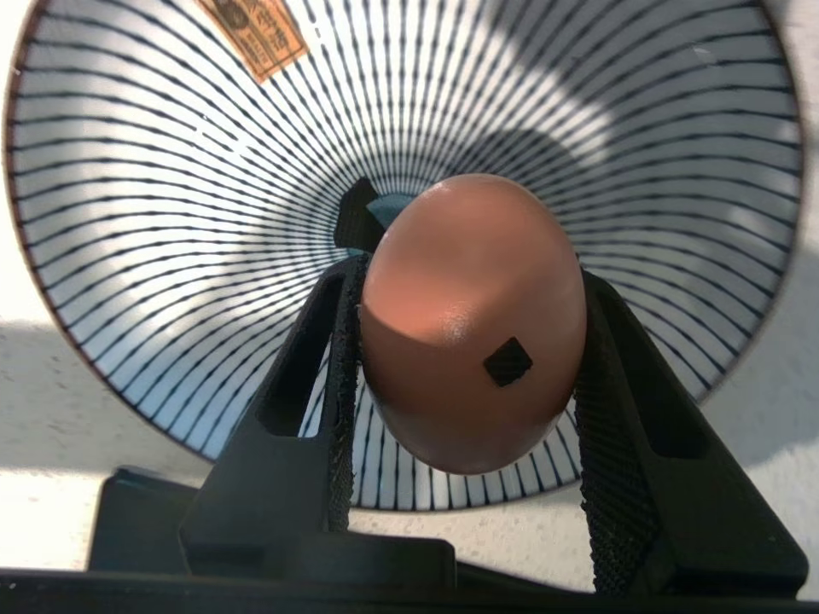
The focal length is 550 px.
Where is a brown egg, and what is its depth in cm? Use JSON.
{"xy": [446, 390], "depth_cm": 9.9}
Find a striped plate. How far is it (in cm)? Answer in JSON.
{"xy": [203, 227], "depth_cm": 16.3}
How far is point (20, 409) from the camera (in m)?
0.209
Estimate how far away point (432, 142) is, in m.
0.155
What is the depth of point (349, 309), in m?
0.111
